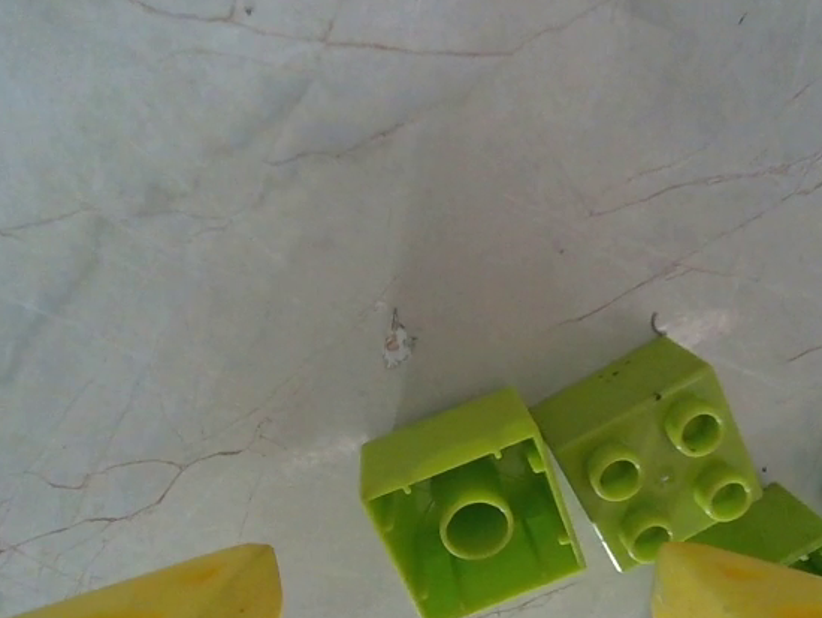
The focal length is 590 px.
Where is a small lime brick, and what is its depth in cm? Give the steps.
Position in the image: (643, 439)
Edges: (608, 367), (697, 531)
Span in the image = √((697 - 608)² + (531 - 367)²) = 187 px
Physical span ≈ 3.5 cm
Depth = focal length · physical span / span in the image = 590 · 3.5 / 187 = 11.0 cm
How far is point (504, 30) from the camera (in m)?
0.097
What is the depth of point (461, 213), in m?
0.106
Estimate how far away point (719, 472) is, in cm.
10.5
